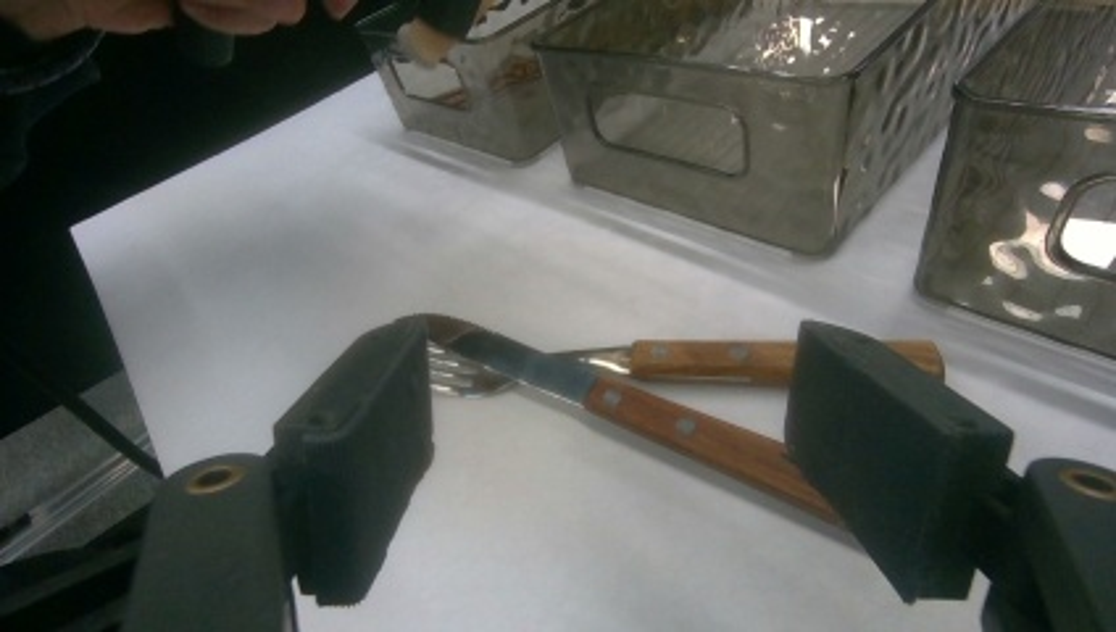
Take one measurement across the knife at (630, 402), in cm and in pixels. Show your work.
True span ≈ 1.4 cm
Opposite edges: (621, 425), (638, 387)
Span in pixels = √((638 − 621)² + (425 − 387)²) = 42 px
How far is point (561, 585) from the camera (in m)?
0.166
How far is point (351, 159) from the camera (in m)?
0.417
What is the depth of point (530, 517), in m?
0.184
